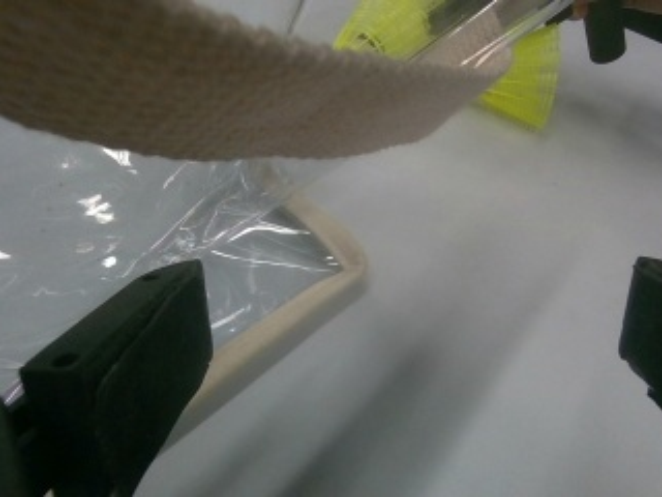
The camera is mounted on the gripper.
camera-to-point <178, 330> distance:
0.077 meters
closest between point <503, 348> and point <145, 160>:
point <503, 348>
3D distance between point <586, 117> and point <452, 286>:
0.215 meters
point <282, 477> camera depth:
0.128 meters
